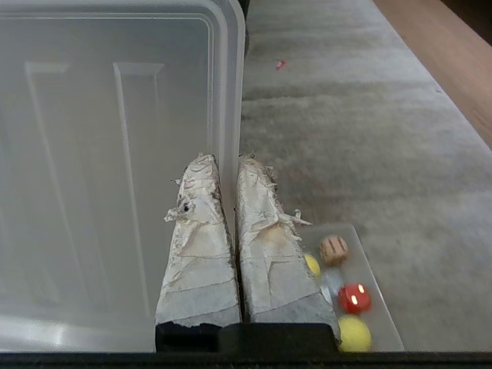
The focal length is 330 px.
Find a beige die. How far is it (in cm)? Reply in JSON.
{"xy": [333, 249], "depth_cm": 71.6}
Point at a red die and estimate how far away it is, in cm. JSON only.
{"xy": [354, 298], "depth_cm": 65.5}
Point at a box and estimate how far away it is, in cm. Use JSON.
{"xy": [381, 312], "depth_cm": 63.0}
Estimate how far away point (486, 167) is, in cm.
91.3
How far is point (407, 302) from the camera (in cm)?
70.0
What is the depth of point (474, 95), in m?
1.10
